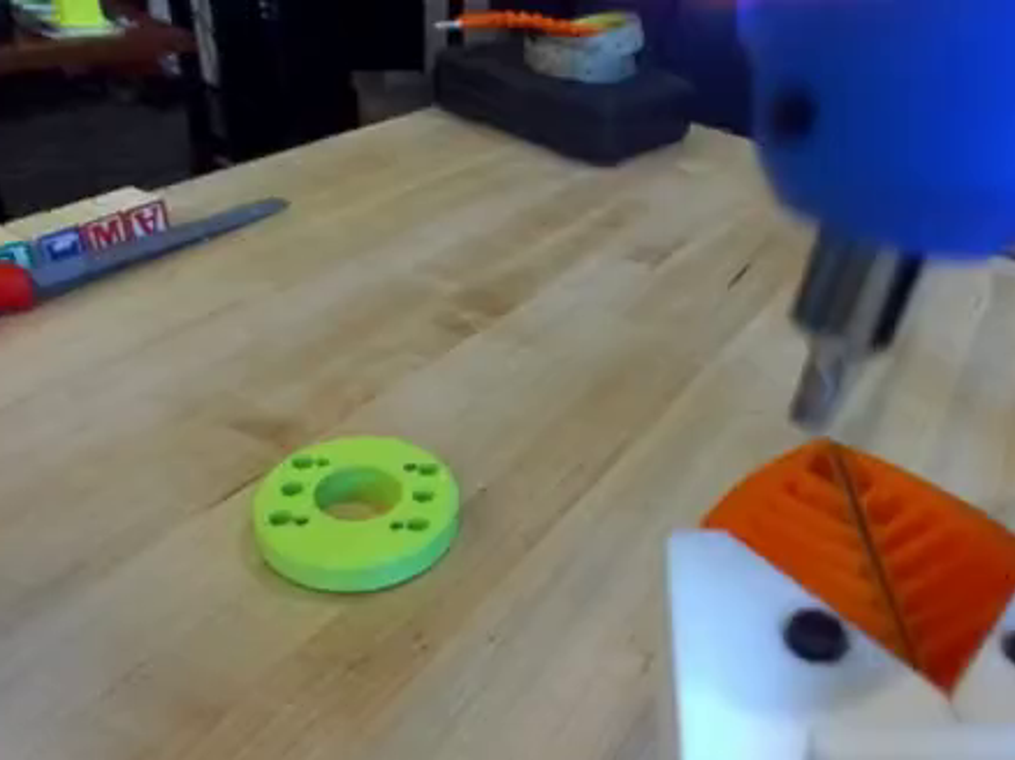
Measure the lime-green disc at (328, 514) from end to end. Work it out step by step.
Actual span ≈ 8.6 cm
Endpoints: (253, 514), (457, 514)
Apparent span = 457 − 253 = 204 px
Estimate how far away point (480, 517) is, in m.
0.408
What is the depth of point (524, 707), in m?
0.326
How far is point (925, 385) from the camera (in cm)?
56.4
